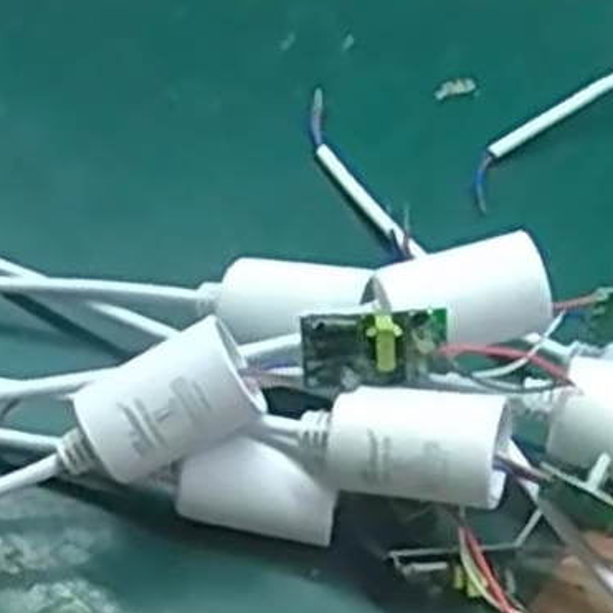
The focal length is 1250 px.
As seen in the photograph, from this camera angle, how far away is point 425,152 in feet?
1.523

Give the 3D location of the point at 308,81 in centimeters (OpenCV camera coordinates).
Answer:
(0.1, -8.4, 48.6)

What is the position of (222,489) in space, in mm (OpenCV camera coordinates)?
(-22, 49, 329)

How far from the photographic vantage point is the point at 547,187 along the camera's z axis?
45.2 centimetres

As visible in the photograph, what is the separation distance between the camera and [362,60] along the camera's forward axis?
500 millimetres

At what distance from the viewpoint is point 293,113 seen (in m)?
0.471

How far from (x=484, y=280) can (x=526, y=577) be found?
0.080 meters

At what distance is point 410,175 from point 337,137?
0.030 m

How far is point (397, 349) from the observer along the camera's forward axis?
1.032 ft

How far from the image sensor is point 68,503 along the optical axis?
0.356 meters

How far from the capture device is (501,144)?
0.455 metres

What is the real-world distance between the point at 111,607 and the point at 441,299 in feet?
0.392

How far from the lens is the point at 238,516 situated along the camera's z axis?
33.1 centimetres

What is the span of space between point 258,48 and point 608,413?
23.8cm

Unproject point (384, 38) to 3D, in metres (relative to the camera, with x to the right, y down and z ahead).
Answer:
(0.031, -0.105, 0.509)

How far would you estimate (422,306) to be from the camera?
1.068 ft
